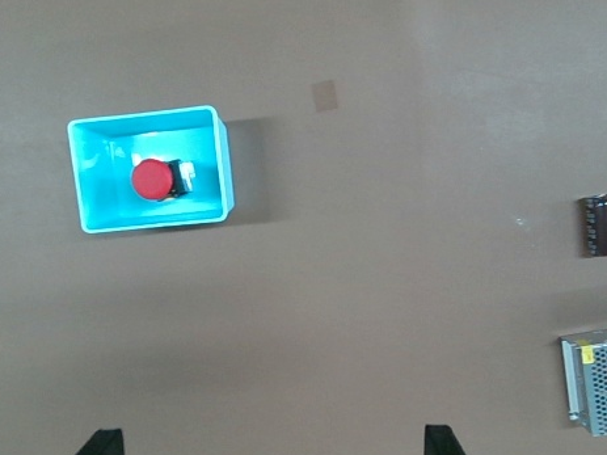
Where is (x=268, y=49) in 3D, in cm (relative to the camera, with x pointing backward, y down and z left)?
(-53.7, -18.6, 3.7)

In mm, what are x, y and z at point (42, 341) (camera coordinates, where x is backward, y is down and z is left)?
(-581, 132, 301)

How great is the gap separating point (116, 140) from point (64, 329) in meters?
0.224

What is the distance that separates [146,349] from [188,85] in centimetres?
29.5

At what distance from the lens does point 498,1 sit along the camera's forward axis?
20.32 inches

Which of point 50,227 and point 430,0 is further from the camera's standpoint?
point 50,227

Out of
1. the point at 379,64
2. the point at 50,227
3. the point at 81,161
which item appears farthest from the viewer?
the point at 50,227

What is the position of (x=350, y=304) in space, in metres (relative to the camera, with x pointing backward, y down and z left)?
(-0.552, 0.085, -0.051)

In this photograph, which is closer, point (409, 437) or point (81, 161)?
point (81, 161)

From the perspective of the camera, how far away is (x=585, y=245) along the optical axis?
1.738ft

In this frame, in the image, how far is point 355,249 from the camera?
1.795 feet

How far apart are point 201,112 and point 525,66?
32.9 cm

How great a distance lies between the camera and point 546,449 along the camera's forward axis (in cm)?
55.0

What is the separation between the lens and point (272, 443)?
572 mm

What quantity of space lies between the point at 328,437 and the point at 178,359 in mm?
191

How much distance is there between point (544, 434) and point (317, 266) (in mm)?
314

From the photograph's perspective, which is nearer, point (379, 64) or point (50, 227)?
point (379, 64)

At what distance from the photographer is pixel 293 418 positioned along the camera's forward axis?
0.567 m

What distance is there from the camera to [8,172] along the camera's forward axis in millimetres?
568

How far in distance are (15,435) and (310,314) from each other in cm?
38.4

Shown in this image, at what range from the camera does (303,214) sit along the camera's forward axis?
54.8 cm

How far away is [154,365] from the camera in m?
0.574

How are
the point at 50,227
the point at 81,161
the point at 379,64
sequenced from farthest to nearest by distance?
the point at 50,227 → the point at 379,64 → the point at 81,161
